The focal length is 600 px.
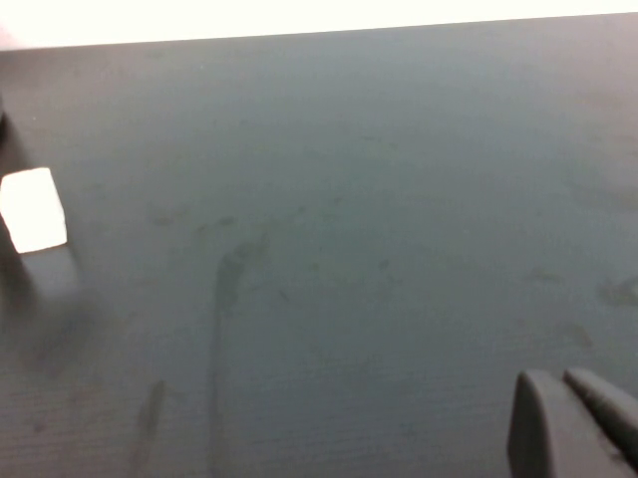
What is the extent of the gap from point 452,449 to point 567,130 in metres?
0.296

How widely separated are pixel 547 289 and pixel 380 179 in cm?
13.3

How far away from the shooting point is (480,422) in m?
0.273

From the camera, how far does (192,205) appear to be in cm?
38.8

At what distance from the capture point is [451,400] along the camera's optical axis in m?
0.281

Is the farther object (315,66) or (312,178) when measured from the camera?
(315,66)

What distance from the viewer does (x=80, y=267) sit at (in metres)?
0.345

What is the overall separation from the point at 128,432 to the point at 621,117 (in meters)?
0.427

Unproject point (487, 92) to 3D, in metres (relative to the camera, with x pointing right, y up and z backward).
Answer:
(0.142, 0.133, -0.507)

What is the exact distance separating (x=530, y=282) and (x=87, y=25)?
49.1 centimetres

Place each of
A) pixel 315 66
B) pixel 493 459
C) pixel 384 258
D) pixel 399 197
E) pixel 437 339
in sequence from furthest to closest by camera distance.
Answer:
pixel 315 66
pixel 399 197
pixel 384 258
pixel 437 339
pixel 493 459

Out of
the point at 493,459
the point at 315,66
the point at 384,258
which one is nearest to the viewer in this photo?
the point at 493,459

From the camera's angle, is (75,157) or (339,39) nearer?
(75,157)

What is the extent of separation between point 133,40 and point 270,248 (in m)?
0.356

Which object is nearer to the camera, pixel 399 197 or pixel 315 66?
pixel 399 197

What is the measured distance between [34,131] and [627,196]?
42.1 centimetres

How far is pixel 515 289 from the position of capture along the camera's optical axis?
334 millimetres

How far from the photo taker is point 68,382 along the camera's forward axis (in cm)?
28.7

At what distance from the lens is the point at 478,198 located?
39.6cm

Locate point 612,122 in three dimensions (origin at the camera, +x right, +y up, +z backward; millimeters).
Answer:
(228, 100, -471)

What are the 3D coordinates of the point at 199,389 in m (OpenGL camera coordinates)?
(-0.055, -0.065, -0.284)

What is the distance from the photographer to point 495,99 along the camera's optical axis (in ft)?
1.633

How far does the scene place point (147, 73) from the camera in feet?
1.722
